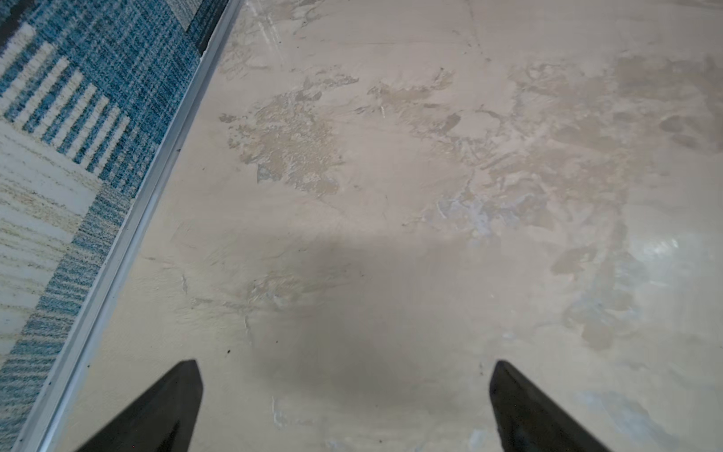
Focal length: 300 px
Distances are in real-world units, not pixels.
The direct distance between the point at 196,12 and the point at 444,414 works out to 48.6 cm.
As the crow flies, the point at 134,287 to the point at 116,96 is 19.1 cm.
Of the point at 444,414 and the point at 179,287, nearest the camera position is the point at 444,414.
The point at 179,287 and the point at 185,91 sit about 26.1 cm from each other.
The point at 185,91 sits 35.5 cm from the camera.
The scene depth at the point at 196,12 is 36.6 cm.
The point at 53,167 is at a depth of 23.4 cm.
